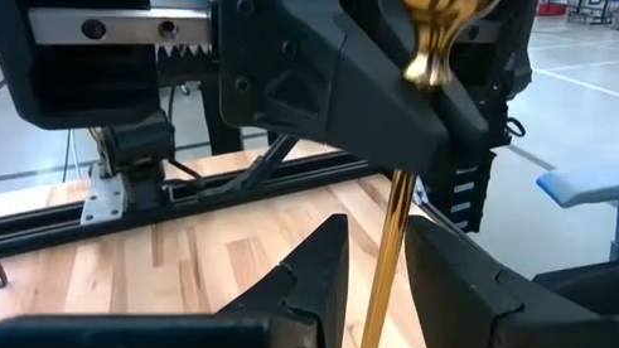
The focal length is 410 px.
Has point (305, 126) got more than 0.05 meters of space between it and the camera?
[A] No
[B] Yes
[B]

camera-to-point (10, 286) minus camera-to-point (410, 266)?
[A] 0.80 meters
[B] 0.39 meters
[B]

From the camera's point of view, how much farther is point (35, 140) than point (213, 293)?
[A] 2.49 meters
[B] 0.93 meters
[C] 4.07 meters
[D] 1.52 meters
[A]

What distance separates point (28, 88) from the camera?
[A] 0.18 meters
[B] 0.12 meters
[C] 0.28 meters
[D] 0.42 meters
[B]

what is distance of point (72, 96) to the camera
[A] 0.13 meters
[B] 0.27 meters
[A]

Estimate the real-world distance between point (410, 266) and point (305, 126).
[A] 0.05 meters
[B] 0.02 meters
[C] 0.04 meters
[A]

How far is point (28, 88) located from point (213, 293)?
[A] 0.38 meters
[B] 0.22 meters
[A]

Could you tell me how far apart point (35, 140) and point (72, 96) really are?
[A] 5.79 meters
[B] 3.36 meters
[B]

